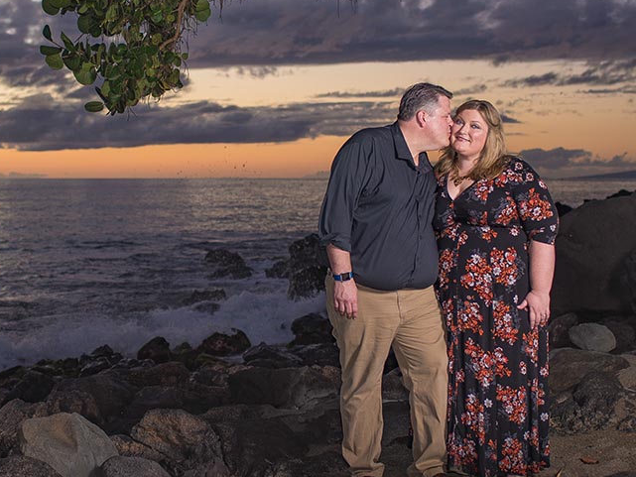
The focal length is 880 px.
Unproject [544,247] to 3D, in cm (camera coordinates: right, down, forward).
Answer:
(142, 5, 569)

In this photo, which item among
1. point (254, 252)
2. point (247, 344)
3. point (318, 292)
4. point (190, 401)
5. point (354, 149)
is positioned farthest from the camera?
point (254, 252)

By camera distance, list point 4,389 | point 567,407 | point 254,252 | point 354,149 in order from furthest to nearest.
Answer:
point 254,252 > point 4,389 > point 567,407 > point 354,149

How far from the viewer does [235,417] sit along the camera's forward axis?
8.70m

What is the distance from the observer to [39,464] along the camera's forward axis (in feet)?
19.9

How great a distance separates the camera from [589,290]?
12128mm

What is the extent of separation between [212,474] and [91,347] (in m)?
13.2

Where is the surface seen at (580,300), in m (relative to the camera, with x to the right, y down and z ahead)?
(3.51, 0.84, 12.14)

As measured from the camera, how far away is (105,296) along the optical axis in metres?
26.9

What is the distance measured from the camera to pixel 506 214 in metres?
5.70

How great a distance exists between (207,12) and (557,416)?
453 cm

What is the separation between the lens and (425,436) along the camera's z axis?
591cm

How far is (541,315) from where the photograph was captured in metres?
5.72

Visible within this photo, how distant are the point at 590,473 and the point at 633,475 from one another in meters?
0.50

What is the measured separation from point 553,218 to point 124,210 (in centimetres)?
6307

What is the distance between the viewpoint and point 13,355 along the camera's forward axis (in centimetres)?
1854

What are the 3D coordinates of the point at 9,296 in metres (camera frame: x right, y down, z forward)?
(-9.85, 1.84, 27.40)

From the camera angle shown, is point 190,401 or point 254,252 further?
point 254,252

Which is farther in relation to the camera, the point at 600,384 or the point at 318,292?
the point at 318,292

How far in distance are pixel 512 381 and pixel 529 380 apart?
122 mm

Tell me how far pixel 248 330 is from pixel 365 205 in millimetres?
15409

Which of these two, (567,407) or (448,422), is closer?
(448,422)

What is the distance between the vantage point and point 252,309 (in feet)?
75.5
